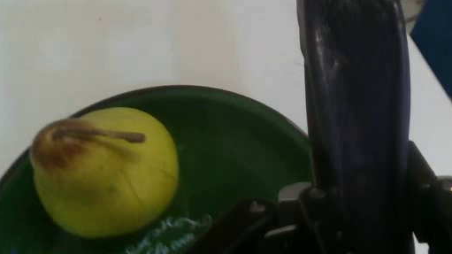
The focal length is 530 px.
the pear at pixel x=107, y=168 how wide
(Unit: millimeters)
78 millimeters.
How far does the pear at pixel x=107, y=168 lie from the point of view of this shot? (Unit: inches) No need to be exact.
11 inches.
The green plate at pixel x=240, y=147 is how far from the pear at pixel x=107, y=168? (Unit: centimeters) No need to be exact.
10 centimeters.
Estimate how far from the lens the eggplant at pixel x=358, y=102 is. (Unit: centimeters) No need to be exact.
16 centimeters.
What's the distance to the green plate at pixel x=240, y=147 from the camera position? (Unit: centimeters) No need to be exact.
36 centimeters.
